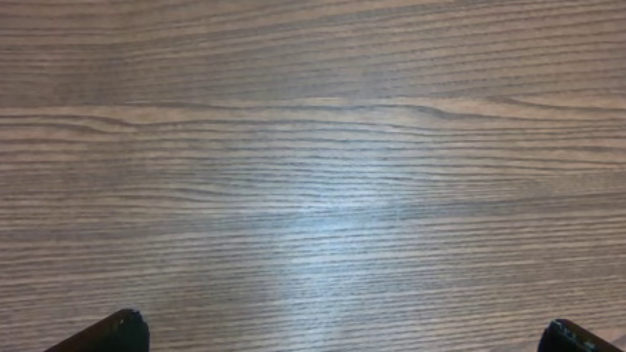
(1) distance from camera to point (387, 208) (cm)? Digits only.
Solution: 27.6
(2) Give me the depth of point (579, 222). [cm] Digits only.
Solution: 28.9
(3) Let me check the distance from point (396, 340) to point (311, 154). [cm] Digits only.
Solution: 12.2
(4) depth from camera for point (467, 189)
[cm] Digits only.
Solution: 28.6
